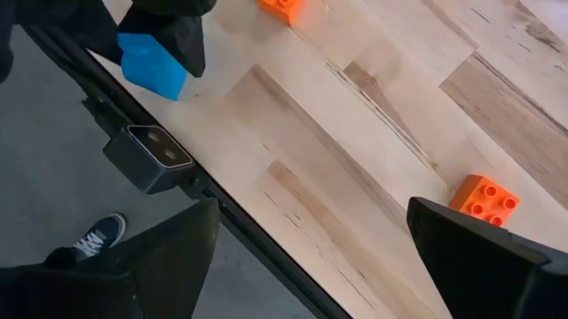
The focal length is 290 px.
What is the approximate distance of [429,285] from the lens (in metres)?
0.23

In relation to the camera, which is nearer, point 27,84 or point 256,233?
point 256,233

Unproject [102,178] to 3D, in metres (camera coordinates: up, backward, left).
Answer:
(-0.062, -1.019, 0.667)

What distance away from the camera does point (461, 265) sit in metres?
0.08

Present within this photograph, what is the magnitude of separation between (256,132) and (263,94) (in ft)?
0.10

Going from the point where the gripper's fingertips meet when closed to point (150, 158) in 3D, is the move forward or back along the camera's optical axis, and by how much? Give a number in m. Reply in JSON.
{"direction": "forward", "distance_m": 0.082}

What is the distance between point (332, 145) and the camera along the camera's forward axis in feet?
0.77

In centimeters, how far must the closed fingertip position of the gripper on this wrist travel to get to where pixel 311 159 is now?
12.9

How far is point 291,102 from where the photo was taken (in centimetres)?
23.6

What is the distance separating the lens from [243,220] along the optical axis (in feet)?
0.80

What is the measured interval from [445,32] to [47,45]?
333 millimetres

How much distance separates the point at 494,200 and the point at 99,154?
1.16m

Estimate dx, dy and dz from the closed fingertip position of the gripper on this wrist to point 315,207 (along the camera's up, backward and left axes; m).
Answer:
(-0.020, -0.129, -0.011)

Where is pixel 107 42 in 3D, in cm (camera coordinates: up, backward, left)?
(8.4, -20.2, 12.9)

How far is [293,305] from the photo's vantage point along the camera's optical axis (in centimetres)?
101.0

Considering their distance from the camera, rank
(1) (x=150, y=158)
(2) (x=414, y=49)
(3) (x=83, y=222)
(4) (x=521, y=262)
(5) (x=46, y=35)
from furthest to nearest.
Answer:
1. (3) (x=83, y=222)
2. (5) (x=46, y=35)
3. (2) (x=414, y=49)
4. (1) (x=150, y=158)
5. (4) (x=521, y=262)

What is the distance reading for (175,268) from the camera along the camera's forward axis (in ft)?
0.24

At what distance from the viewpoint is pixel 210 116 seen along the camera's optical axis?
242 mm

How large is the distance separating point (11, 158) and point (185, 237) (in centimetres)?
138.6

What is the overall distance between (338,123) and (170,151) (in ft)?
0.43

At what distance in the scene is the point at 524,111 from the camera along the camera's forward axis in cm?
22.3

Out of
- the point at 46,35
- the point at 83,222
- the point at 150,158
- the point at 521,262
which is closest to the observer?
the point at 521,262

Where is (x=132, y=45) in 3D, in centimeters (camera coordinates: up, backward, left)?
(8.1, -20.0, 11.0)

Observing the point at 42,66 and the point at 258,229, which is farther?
the point at 42,66

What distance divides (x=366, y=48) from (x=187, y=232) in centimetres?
20.7

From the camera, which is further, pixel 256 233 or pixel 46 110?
pixel 46 110

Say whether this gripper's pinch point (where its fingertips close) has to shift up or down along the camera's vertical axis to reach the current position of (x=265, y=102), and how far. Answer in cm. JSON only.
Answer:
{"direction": "up", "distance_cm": 6.7}
